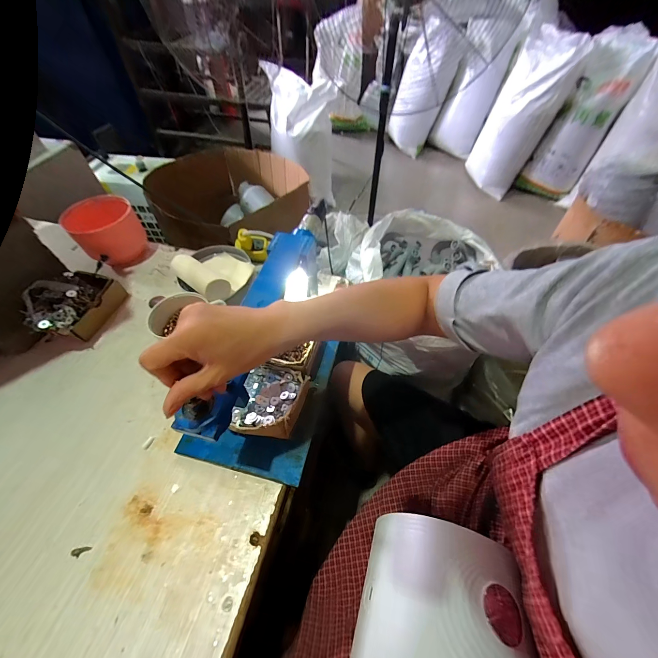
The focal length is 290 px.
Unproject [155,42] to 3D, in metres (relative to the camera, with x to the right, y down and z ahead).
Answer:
(-0.992, -1.632, 1.665)

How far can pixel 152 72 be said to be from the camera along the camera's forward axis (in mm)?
1822

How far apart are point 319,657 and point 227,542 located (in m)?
0.18

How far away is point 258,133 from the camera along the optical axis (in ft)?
7.32

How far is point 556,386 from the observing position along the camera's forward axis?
237mm

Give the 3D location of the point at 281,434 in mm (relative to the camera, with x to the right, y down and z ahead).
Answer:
(-71, 159, 441)

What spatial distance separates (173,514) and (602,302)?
0.55m

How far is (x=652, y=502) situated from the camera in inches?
6.69

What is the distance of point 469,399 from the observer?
87.1cm

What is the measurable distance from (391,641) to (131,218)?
86.8cm

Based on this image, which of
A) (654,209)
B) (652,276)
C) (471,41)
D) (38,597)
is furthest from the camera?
(471,41)

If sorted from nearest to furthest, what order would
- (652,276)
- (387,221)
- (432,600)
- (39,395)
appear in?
(652,276) → (432,600) → (39,395) → (387,221)

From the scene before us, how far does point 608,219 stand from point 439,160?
171.5cm

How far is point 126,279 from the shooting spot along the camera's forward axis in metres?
0.70

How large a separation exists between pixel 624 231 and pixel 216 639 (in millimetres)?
1499

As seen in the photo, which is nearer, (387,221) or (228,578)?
(228,578)

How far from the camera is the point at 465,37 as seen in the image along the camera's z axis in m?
1.28

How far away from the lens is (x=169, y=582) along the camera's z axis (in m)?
0.37

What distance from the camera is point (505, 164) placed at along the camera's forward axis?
7.514ft

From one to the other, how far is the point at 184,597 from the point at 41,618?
0.17m

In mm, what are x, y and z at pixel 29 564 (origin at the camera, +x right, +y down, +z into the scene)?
(-396, 311, 386)

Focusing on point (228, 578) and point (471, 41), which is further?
point (471, 41)

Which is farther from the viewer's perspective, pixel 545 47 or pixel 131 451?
pixel 545 47
